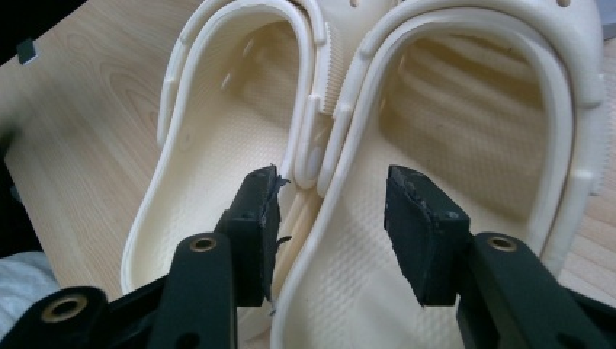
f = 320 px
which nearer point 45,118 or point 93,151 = point 93,151
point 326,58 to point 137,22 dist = 32.3cm
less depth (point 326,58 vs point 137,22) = point 326,58
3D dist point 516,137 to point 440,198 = 13.6cm
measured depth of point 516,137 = 18.1cm
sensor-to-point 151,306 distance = 6.4cm
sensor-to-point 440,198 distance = 8.0cm
